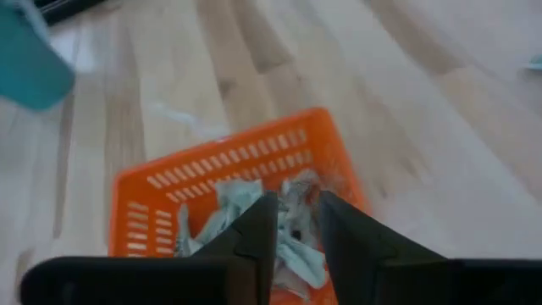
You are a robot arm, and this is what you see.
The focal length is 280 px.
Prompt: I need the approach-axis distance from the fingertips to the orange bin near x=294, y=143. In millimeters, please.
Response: About 87 mm

